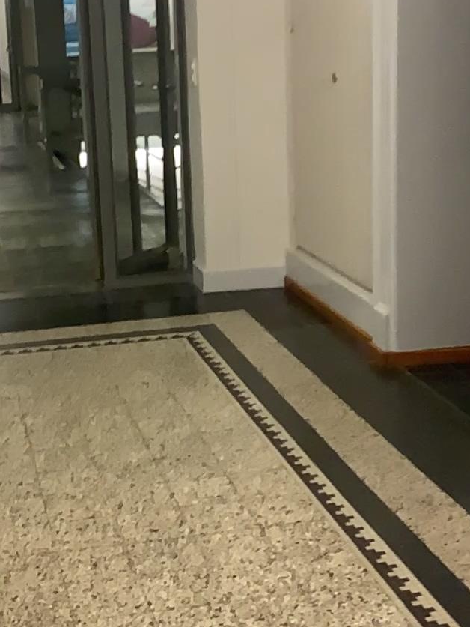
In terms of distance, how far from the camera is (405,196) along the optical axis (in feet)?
15.8

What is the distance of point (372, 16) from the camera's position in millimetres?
4692

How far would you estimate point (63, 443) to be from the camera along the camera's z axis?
4190mm

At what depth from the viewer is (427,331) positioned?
16.4 ft

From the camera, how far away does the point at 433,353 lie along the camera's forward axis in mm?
4986
